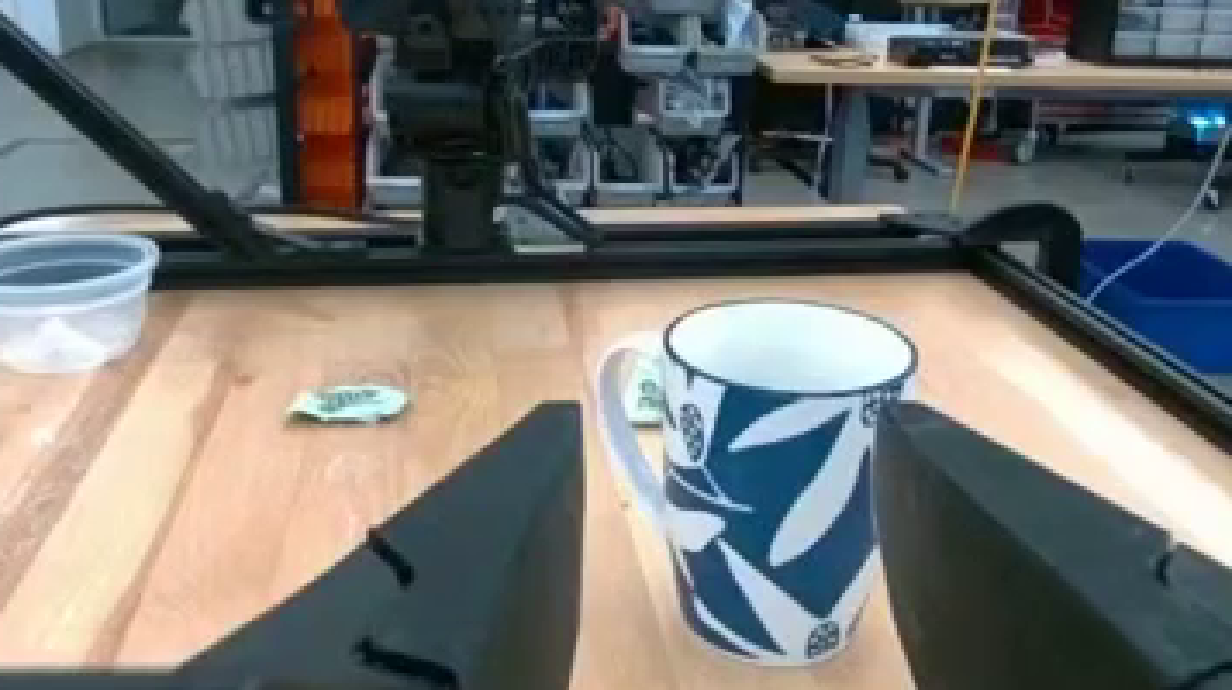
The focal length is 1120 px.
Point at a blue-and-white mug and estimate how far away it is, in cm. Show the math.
Pixel: (792, 350)
Edge pixels: (705, 638), (769, 303)
Span in the image = √((769 - 705)² + (638 - 303)²) = 341 px
True span ≈ 11.8 cm
Distance from the camera = focal length · true span / span in the image = 1120 · 11.8 / 341 = 38.8 cm
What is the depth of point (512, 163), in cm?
75.6
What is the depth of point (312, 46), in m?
2.416
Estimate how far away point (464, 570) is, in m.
0.070
